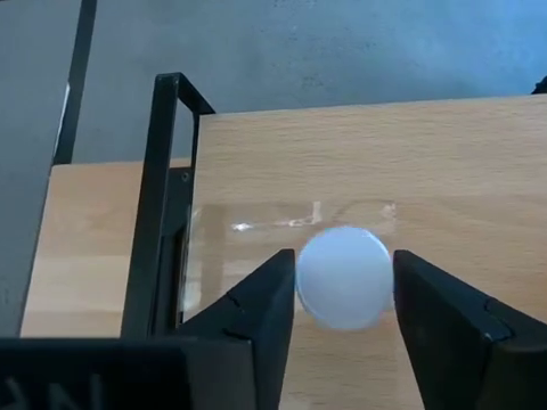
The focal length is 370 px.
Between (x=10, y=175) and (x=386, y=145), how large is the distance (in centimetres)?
166.3

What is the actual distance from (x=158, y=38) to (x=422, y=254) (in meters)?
1.570

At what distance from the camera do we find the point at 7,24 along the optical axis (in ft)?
5.561

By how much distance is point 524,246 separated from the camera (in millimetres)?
143

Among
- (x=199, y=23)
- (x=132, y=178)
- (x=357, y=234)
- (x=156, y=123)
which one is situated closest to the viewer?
(x=357, y=234)

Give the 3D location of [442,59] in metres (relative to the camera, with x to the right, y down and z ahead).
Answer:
(0.576, -0.495, 1.202)

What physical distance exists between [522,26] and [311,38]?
28.73 inches

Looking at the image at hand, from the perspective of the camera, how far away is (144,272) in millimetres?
144

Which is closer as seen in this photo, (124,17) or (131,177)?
(131,177)

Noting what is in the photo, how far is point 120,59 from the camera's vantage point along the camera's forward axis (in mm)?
1494

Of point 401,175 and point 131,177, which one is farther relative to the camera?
point 131,177

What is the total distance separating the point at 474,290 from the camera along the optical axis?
0.074 meters

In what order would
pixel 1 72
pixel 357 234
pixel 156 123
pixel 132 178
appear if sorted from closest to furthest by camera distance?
pixel 357 234, pixel 156 123, pixel 132 178, pixel 1 72

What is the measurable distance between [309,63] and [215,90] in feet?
1.141

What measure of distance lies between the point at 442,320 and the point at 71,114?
1651mm

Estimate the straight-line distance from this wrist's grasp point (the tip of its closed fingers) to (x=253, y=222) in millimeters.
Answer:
72

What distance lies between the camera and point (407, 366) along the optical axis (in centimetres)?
14.1

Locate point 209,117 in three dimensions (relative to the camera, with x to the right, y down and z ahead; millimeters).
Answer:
(-32, -45, 194)

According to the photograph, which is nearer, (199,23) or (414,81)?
(414,81)

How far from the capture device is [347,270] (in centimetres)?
9.6

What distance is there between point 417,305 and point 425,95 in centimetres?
125.3

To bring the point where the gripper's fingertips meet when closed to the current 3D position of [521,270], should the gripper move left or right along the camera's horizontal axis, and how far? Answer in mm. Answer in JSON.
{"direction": "right", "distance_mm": 81}

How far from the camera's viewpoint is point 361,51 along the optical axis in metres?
1.272

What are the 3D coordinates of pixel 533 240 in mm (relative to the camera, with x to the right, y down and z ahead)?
(109, 15, 143)

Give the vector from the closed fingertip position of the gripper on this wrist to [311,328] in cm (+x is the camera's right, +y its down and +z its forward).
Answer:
(-0.5, 3.2, 4.5)

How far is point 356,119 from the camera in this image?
0.574 feet

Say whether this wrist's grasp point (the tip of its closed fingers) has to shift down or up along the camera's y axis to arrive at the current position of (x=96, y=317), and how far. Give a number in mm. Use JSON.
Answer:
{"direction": "down", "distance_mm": 77}
